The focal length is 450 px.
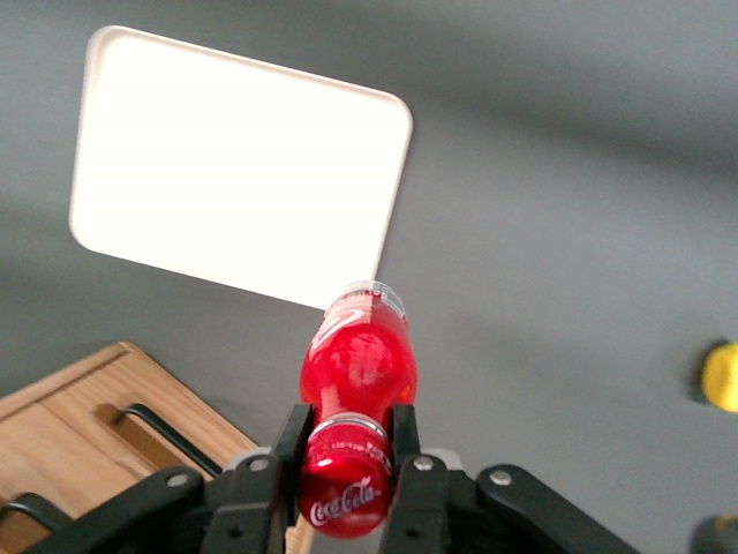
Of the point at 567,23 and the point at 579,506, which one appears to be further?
the point at 579,506

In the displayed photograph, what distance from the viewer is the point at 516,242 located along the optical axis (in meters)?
0.54

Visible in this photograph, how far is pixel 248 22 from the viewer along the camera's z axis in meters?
0.50

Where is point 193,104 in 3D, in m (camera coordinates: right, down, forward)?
(-0.214, -0.204, 0.521)

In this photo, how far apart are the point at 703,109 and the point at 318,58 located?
0.45 metres

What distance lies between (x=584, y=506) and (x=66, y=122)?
82.7 cm

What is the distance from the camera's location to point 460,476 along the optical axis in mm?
109

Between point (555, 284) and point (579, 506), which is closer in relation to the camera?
point (555, 284)

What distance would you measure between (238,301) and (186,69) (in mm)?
281

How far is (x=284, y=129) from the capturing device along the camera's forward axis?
523 millimetres

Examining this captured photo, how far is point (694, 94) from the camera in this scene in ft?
1.65

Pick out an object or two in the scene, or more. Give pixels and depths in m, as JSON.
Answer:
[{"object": "wooden drawer cabinet", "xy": [93, 433], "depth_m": 0.445}, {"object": "cream-white tray", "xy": [235, 184], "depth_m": 0.536}, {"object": "coke bottle", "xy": [354, 367], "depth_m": 0.155}]

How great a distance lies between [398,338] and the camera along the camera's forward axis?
174 millimetres

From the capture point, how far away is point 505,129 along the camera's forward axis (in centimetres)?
51.5

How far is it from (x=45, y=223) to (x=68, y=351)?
16.9 centimetres

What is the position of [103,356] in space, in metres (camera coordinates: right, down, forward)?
(-0.325, 0.094, 0.529)

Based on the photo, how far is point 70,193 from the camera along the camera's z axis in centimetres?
54.4

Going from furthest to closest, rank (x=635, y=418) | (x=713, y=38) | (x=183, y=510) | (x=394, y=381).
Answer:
(x=635, y=418) > (x=713, y=38) > (x=394, y=381) > (x=183, y=510)
